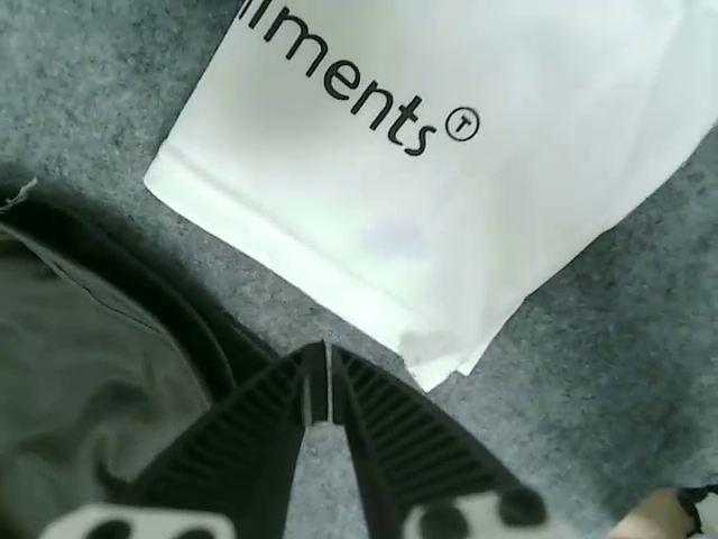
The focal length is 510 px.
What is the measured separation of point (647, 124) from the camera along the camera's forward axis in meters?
0.180

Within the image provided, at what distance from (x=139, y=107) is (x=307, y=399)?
0.431 feet

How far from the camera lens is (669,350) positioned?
21.0 centimetres

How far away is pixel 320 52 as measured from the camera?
17.7cm

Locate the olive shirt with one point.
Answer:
(80,382)

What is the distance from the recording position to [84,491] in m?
0.215

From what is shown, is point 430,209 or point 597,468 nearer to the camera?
point 430,209

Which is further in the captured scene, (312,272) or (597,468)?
(597,468)

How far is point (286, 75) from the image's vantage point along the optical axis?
180mm

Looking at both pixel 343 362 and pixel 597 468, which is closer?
pixel 343 362

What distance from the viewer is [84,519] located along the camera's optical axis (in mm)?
71

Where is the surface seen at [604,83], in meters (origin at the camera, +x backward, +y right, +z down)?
(-0.179, 0.087, -0.065)

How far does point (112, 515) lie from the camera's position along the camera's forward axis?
2.84 inches

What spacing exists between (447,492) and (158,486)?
0.046 m

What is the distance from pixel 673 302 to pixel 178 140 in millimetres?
203

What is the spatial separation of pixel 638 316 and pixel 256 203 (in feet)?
0.523

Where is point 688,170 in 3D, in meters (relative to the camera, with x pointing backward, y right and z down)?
(-0.185, 0.121, -0.036)

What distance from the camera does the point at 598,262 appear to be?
198mm
